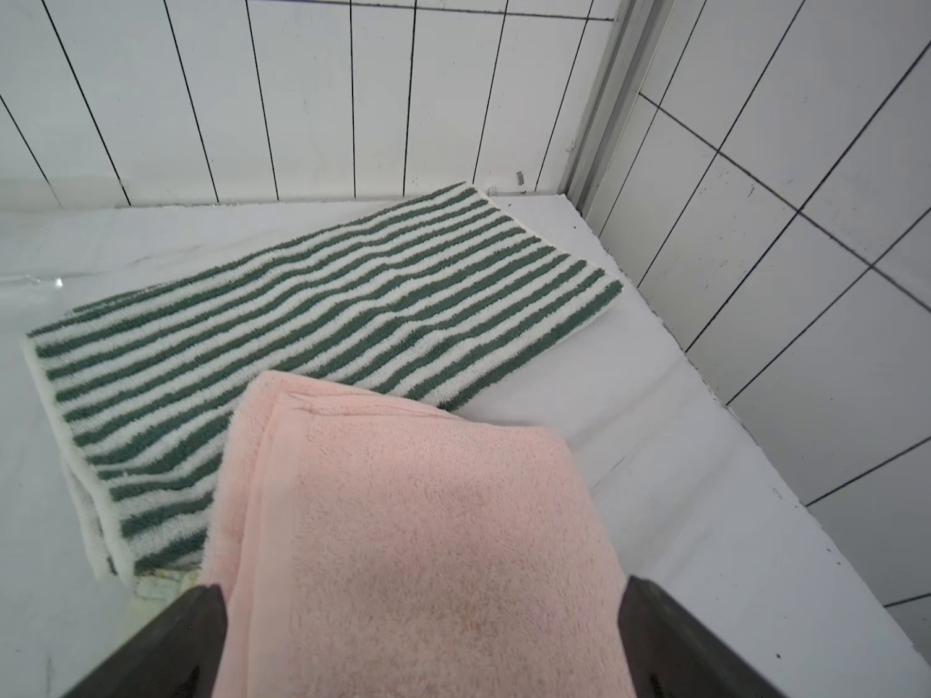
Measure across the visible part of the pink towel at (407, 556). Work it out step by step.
Physical size ≈ 17.4 cm
Endpoints: (205, 556), (615, 556)
Apparent size = 615 - 205 = 410 px
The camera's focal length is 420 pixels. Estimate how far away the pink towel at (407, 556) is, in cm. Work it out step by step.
Depth = focal length * physical size / apparent size = 420 * 17.4 / 410 = 17.8 cm
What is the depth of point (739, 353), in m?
0.306
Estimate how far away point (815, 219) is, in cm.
25.4
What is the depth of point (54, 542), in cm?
18.9
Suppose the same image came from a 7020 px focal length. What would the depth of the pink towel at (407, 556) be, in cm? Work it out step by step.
Depth = focal length * physical size / apparent size = 7020 * 17.4 / 410 = 297.9 cm
